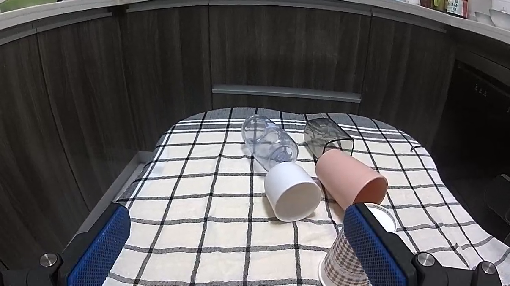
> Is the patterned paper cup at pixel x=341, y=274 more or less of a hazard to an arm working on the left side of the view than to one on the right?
less
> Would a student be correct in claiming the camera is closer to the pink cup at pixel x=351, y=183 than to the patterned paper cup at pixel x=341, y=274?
no
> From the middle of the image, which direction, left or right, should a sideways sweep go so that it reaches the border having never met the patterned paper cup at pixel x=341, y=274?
left
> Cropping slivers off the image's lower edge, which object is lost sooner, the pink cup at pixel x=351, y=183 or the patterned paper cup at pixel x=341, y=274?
the patterned paper cup
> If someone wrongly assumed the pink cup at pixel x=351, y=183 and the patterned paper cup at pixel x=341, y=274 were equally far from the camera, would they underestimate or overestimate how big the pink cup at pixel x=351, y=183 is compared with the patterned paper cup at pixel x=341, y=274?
underestimate
